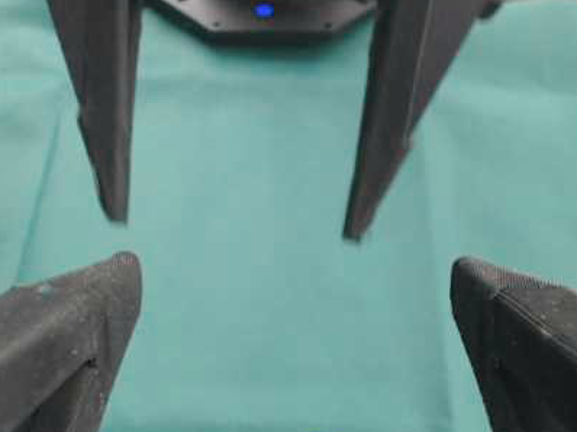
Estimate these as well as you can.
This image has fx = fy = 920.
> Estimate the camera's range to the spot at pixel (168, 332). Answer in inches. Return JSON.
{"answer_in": 19}
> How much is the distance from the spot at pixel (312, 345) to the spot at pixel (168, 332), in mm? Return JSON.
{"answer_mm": 77}
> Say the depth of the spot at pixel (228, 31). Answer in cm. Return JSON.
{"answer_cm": 64}
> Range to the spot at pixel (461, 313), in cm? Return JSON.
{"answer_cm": 16}
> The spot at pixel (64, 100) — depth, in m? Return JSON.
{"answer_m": 0.61}
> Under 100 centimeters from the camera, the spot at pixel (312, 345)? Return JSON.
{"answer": true}
